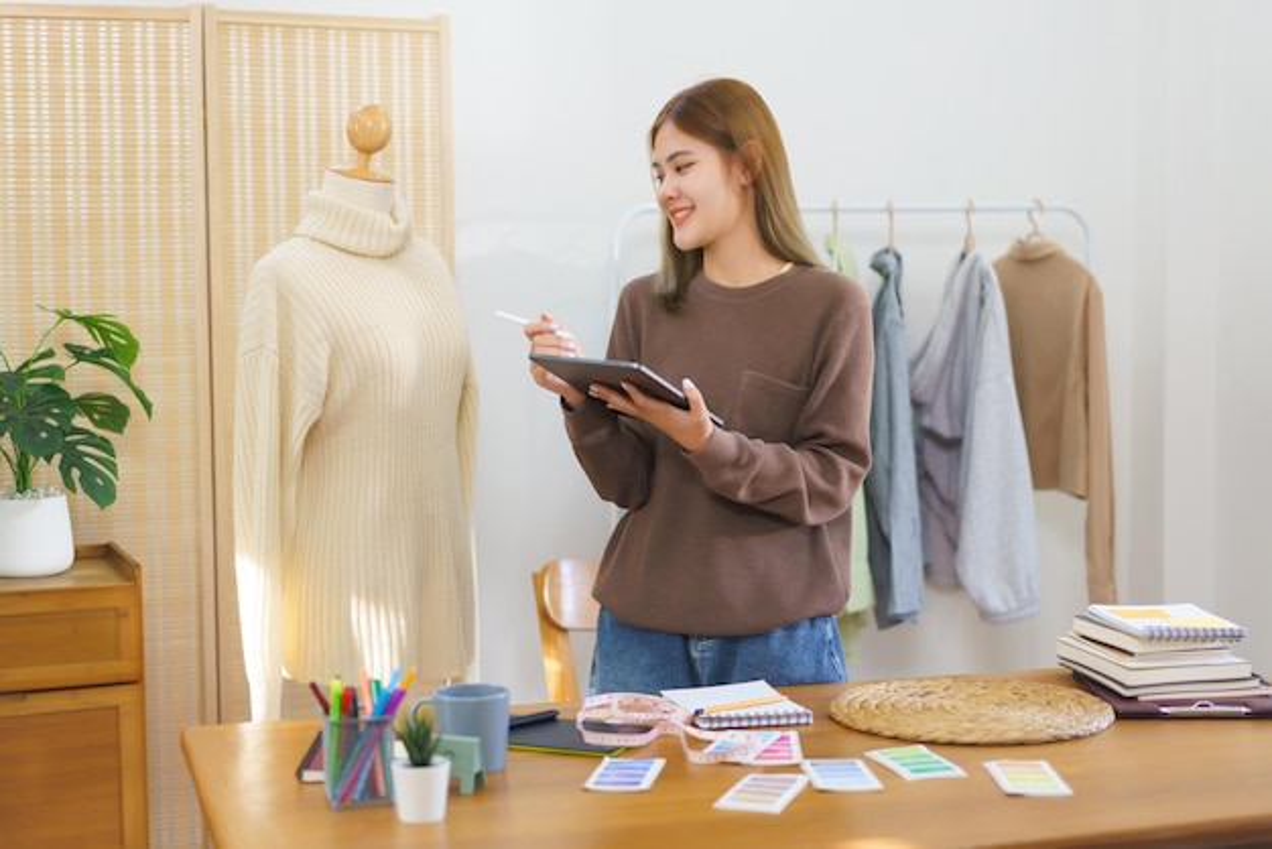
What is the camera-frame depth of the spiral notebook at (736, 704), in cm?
212.9
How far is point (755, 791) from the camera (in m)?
1.792
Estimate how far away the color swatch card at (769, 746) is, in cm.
195.2
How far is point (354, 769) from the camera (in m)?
1.748
